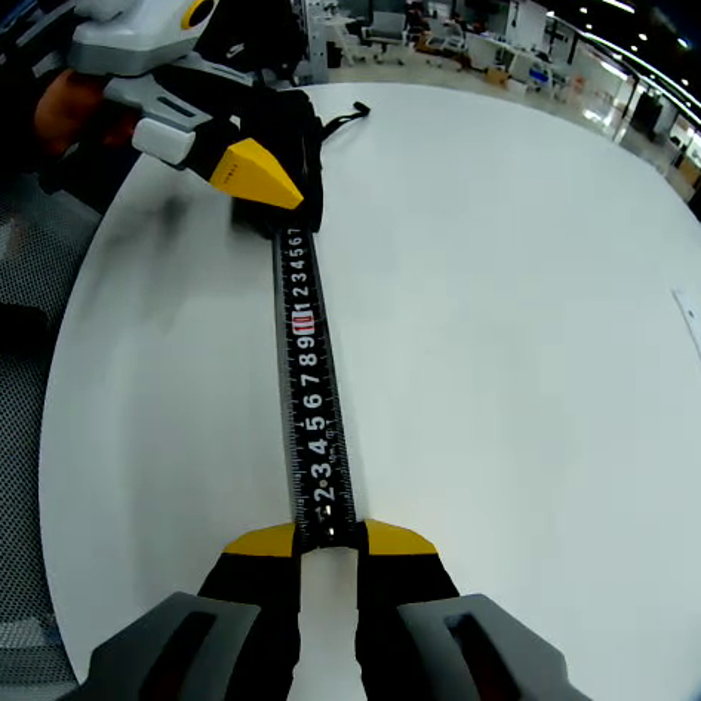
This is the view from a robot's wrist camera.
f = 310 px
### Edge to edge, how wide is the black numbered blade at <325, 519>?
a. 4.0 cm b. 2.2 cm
b

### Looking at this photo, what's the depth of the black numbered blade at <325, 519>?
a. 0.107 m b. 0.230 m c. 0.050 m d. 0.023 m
a

